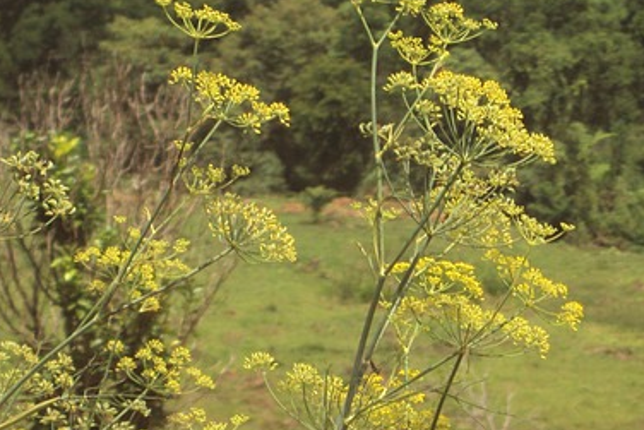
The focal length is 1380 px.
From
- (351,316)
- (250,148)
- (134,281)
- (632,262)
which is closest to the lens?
(134,281)

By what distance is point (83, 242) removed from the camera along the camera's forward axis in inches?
410

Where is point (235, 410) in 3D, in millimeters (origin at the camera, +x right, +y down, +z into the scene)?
(-1095, 2474, 17414)

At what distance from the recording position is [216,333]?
21.2 metres

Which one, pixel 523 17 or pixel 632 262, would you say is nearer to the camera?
pixel 632 262

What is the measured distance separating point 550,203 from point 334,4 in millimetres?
13818

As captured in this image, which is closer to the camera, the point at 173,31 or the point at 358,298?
the point at 358,298

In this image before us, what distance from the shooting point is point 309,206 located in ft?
109

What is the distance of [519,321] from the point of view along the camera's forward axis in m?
3.04

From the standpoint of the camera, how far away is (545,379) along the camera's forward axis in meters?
19.7

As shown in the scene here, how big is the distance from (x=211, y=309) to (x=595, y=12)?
81.7 ft

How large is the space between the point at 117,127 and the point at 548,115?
91.5 ft

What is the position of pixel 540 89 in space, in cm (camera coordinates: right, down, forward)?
(606, -347, 3810)

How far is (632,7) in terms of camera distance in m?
42.1

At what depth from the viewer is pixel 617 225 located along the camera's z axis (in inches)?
1319

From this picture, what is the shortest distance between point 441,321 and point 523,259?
28 cm

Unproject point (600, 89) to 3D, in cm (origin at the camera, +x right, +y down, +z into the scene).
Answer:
(801, -360, 3951)

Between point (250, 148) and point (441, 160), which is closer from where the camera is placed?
point (441, 160)

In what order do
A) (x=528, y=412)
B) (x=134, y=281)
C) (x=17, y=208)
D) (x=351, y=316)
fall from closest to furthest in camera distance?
(x=17, y=208) → (x=134, y=281) → (x=528, y=412) → (x=351, y=316)

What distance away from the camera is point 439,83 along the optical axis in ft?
9.36

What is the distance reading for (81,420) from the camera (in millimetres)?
3519

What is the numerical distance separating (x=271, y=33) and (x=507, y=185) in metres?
36.5

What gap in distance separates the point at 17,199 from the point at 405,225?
95.7 feet
